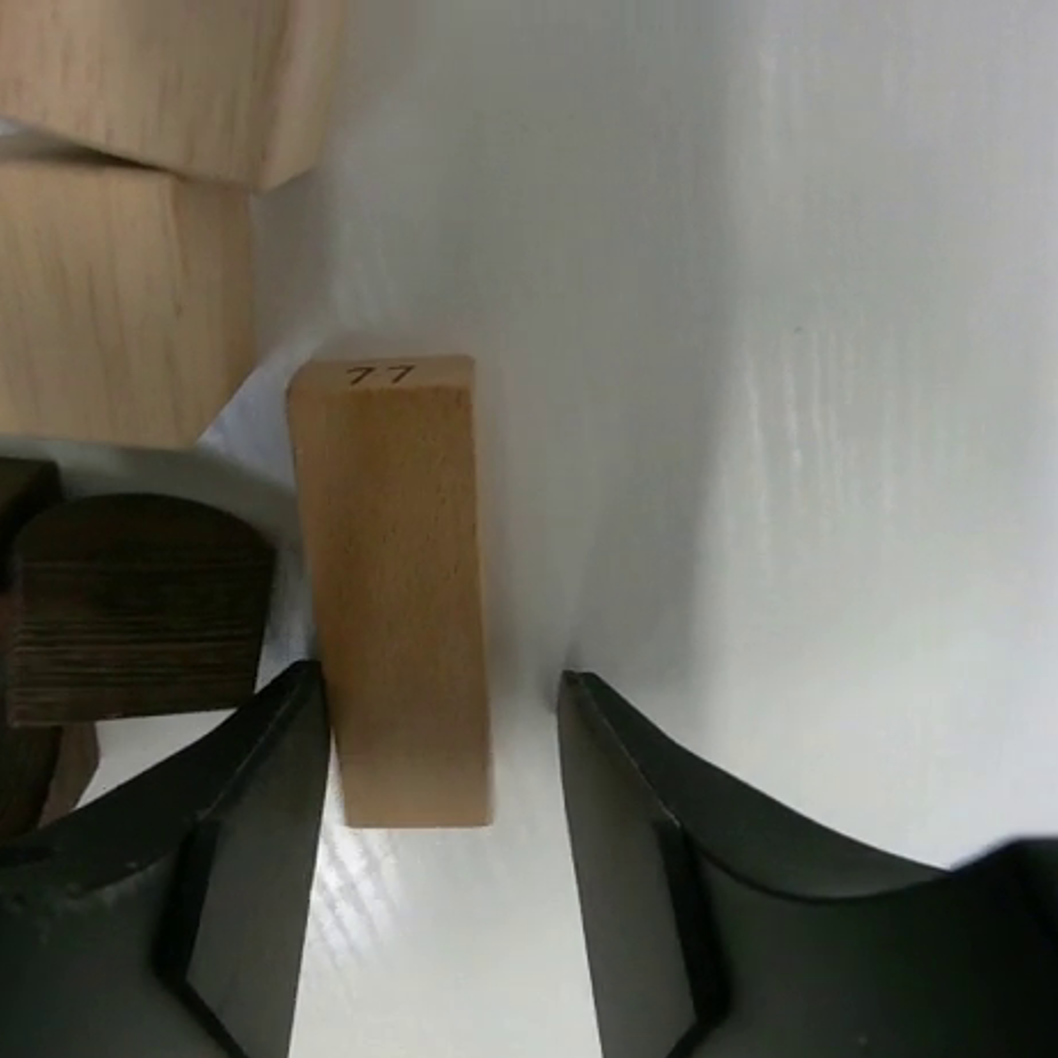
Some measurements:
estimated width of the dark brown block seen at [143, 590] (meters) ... 0.033
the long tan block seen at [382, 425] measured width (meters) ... 0.023
